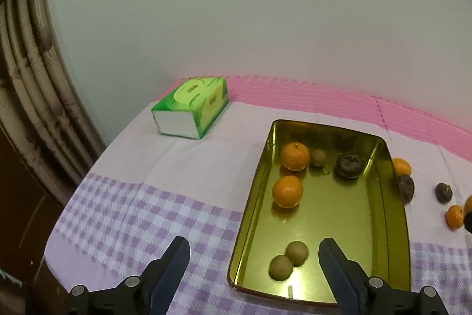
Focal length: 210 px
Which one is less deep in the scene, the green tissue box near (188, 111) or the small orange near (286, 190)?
small orange
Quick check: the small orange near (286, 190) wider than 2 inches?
no
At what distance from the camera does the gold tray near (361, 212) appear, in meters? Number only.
0.255
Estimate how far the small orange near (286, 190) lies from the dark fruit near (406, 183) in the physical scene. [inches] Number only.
7.4
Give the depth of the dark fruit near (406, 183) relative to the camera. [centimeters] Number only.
24.4
